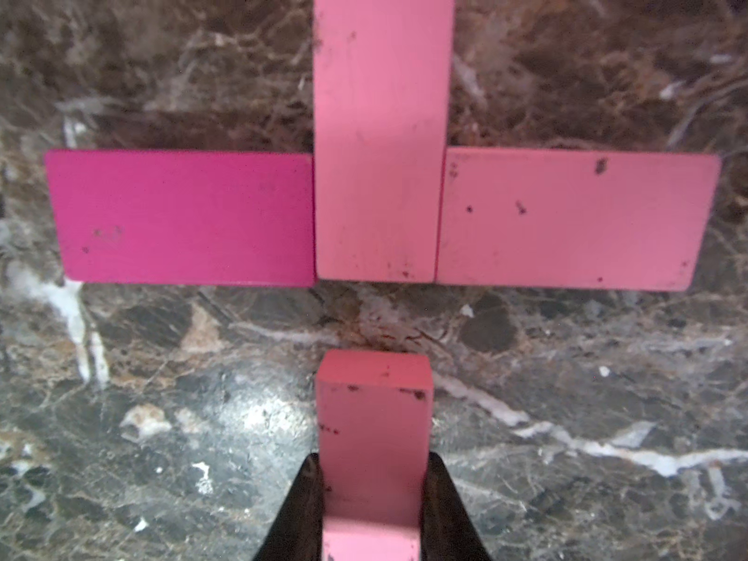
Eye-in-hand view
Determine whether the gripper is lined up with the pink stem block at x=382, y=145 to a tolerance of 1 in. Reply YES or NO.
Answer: NO
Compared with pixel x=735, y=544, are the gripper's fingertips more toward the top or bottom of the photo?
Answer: Top
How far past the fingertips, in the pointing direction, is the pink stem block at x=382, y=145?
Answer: Around 1.2 cm
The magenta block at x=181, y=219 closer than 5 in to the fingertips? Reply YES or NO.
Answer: YES
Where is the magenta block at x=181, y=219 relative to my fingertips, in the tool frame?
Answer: 4.4 cm to the left, 6.9 cm up, 0.9 cm forward
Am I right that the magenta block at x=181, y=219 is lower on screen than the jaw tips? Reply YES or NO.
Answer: NO
